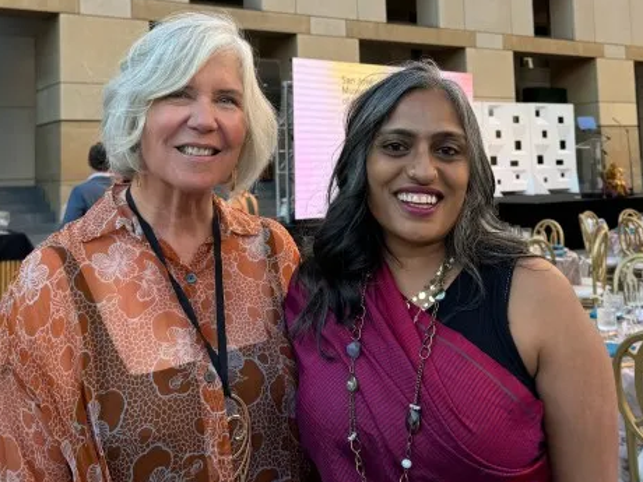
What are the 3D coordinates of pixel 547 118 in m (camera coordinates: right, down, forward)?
(5.12, -2.80, 14.87)

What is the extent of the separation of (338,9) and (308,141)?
6239mm

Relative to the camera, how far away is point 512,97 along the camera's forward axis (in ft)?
49.8

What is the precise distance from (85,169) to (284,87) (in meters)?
4.12

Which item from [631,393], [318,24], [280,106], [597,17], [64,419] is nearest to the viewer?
[64,419]

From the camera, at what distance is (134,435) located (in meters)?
1.16

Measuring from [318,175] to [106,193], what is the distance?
22.5 feet

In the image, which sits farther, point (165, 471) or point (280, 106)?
point (280, 106)

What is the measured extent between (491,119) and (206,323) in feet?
45.1

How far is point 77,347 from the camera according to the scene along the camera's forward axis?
1129 mm

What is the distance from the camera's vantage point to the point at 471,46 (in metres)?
14.7

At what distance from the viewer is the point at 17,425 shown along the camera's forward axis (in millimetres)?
1085

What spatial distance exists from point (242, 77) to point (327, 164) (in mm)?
6757

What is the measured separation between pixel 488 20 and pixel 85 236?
1528 cm

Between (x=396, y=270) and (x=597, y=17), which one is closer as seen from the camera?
(x=396, y=270)

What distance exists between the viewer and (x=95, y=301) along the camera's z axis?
46.8 inches

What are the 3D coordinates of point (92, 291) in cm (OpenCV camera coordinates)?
(-43, 10, 119)

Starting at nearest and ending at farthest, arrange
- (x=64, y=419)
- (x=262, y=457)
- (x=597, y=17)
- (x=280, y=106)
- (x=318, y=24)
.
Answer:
1. (x=64, y=419)
2. (x=262, y=457)
3. (x=280, y=106)
4. (x=318, y=24)
5. (x=597, y=17)

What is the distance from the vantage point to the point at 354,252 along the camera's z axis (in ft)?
4.56

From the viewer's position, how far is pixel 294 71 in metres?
7.98

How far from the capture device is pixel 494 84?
1496cm

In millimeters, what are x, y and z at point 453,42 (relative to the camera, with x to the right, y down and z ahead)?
(2941, -4438, 14462)
